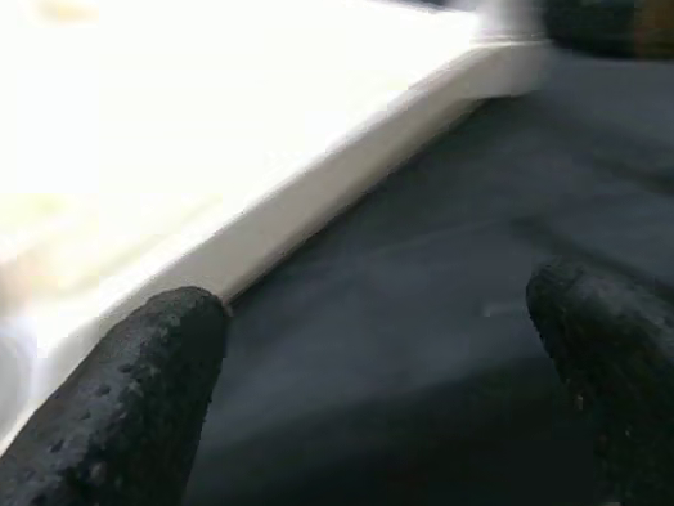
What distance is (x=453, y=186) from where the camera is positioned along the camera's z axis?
0.266 meters

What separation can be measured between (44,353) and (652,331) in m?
0.143

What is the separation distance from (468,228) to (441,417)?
9.2 centimetres

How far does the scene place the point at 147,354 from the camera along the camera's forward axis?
71mm

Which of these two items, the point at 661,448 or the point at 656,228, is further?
the point at 656,228

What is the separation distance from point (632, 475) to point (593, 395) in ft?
0.040

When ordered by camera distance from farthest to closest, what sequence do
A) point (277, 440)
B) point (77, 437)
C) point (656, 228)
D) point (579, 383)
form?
point (656, 228)
point (277, 440)
point (579, 383)
point (77, 437)

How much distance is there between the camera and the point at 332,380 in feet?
0.627

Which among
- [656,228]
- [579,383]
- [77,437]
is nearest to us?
[77,437]

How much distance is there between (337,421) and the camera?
183 mm

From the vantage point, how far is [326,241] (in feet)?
0.781

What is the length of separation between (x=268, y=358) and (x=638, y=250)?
0.171 meters

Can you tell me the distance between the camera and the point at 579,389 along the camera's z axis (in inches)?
3.29

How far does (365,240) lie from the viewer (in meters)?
0.239

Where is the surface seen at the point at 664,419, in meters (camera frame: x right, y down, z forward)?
(0.041, 0.021, 0.064)

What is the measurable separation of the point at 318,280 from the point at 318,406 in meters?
0.056

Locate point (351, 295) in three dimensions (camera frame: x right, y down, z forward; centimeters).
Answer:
(0.6, 1.8, 21.7)

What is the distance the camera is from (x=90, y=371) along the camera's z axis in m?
0.068

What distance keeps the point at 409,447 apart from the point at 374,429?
1.5 cm

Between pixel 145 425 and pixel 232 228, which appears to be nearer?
pixel 145 425

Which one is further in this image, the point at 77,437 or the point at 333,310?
the point at 333,310

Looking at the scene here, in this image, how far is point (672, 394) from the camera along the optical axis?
6.3 cm

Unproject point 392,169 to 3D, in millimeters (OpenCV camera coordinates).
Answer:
(29, -43, 269)
